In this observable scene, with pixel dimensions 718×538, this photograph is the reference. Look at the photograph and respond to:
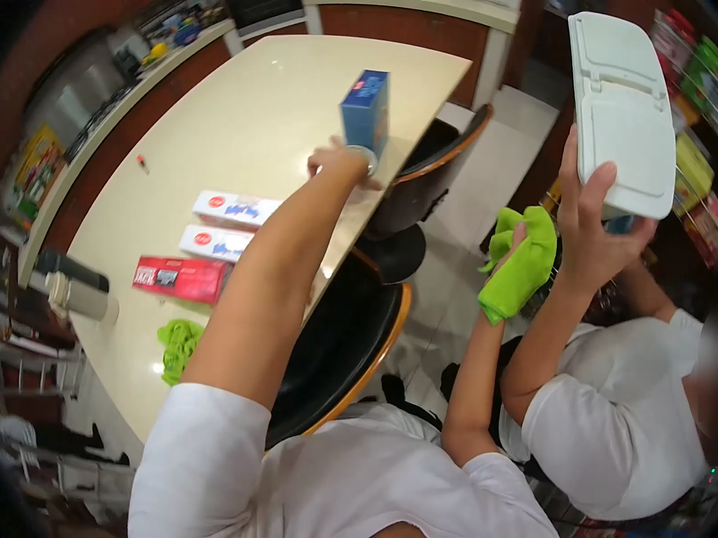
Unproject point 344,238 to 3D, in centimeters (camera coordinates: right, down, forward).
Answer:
(-2.7, -5.8, 51.3)

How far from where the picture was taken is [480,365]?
0.331 meters

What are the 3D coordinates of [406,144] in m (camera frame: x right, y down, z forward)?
(0.110, -0.295, 0.598)

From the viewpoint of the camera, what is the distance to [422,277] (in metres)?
1.380

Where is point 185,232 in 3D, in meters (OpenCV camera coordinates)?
(-0.244, -0.050, 0.328)

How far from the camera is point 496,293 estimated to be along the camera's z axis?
308mm

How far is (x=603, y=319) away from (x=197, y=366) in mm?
1110

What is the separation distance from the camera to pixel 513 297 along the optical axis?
12.07 inches

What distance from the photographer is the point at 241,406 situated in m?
0.137

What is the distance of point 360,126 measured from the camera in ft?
1.421

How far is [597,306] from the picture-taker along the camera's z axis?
66.8 centimetres

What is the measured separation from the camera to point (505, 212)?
0.404 m

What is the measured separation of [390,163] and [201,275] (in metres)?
0.454

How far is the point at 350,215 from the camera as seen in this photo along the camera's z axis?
1.717ft
